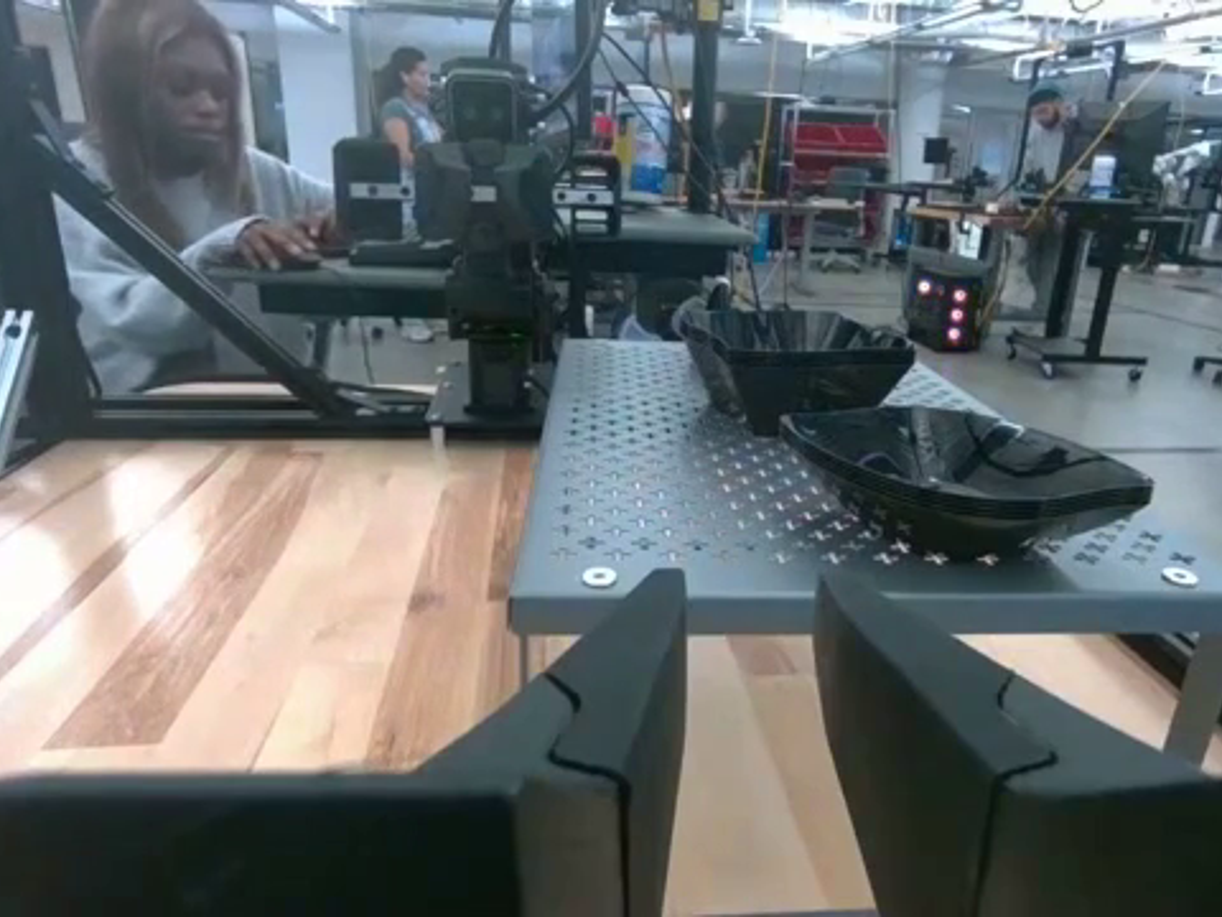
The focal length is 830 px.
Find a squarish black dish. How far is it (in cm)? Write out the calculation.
Position in the image: (782, 360)
Endpoints: (701, 373), (905, 373)
Span in pixels = 905 - 701 = 204 px
Physical span ~ 8.8 cm
Depth = focal length * physical span / span in pixels = 830 * 8.8 / 204 = 35.8 cm
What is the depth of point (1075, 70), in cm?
452.2
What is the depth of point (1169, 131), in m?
4.439
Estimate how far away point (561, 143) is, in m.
0.636
